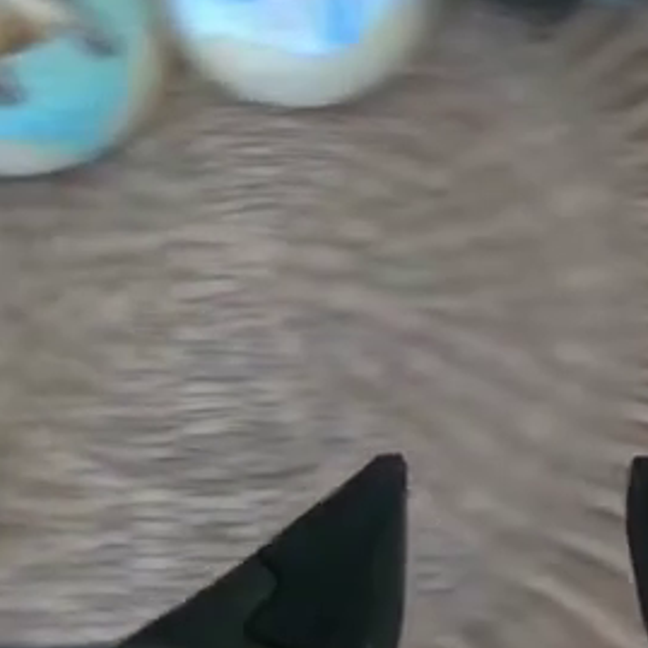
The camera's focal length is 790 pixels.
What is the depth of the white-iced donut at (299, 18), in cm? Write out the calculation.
Real size ~ 7.7 cm
Opposite edges: (174, 26), (425, 26)
Size in pixels = 425 - 174 = 251 px
Distance from the camera = focal length * real size / size in pixels = 790 * 7.7 / 251 = 24.2 cm
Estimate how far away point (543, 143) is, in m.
0.254
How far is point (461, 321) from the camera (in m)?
0.232
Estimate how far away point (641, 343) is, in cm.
23.1
